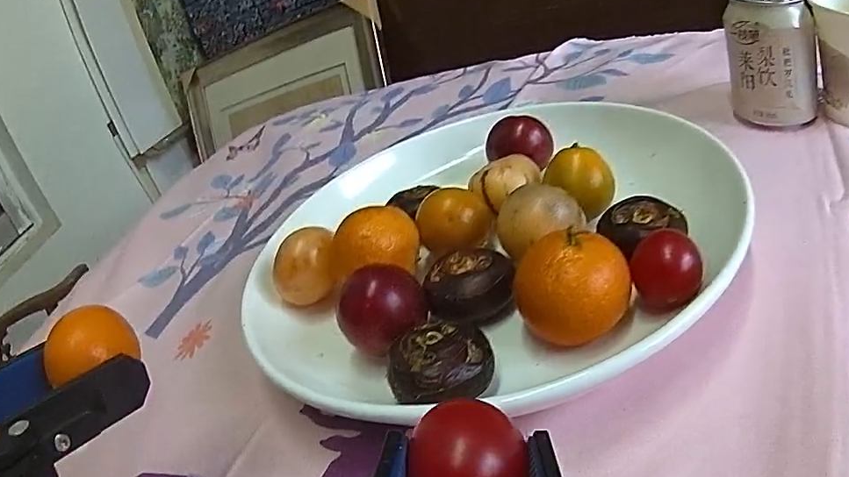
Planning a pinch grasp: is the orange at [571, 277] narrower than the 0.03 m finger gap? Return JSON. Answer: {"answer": false}
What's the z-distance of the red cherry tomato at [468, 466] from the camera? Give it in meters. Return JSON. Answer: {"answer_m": 0.11}
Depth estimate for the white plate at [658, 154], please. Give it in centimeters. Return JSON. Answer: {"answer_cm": 29}
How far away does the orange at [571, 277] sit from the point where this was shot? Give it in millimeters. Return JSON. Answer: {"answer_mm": 191}
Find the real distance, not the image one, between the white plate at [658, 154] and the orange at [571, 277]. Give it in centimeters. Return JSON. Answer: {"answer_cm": 14}
